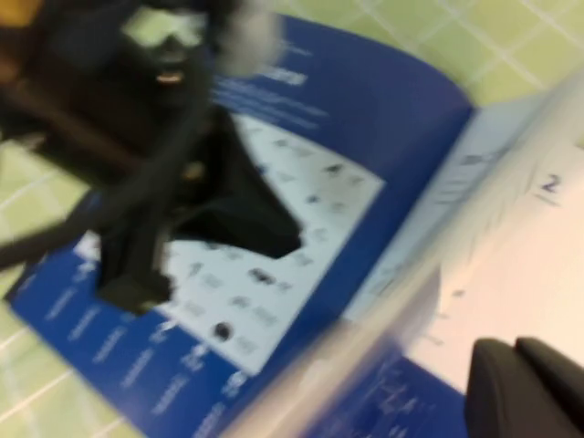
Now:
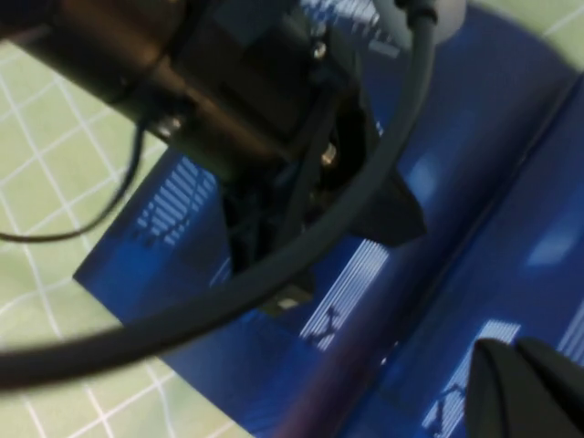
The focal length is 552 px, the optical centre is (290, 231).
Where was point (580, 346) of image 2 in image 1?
hidden
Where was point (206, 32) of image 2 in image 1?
moved
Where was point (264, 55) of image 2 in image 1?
moved
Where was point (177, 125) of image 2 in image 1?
moved
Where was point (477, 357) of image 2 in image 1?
on the gripper
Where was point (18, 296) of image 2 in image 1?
out of view
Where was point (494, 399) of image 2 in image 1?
on the gripper
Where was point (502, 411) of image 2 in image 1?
on the gripper
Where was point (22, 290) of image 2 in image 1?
out of view
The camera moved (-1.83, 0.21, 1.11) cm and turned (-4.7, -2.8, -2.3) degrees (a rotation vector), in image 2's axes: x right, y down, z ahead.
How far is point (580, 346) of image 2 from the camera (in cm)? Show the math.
Match in image 1: hidden, so can't triangulate
Depth ≈ 29.1 cm
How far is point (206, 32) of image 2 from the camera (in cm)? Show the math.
Match in image 1: it moved, so can't triangulate
Depth ≈ 14.7 cm
